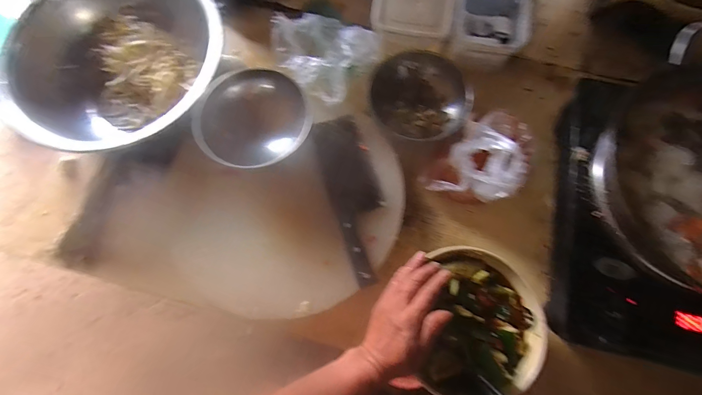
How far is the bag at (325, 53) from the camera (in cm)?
60.2
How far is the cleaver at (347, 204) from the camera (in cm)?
53.9
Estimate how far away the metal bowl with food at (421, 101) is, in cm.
58.9
